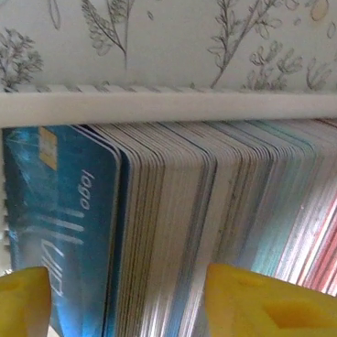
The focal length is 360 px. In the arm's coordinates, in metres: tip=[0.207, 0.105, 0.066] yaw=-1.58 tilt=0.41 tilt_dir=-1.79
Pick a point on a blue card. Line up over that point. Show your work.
Blue card: pixel (61, 229)
Where the gripper would land: (128, 282)
Gap right in the image ≈ -0.011 m
Gap up in the image ≈ 0.005 m
Image right, in the arm's axes = (cos(yaw), sin(yaw)) = (cos(-1.58), sin(-1.58)) = (-0.009, -1.000)
Image up, in the arm's axes = (-sin(yaw), cos(yaw)) = (1.000, -0.009)
Move = gap right × image right + gap up × image up = -0.011 × (-0.009, -1.000) + 0.005 × (1.000, -0.009) = (0.005, 0.011) m
Goal = tip + move = (0.207, 0.105) + (0.005, 0.011) = (0.212, 0.116) m
Length of the move = √(0.005² + 0.011²) = 0.012 m
Lined up before moving (within 0.02 m)? 0.012 < 0.02, so yes
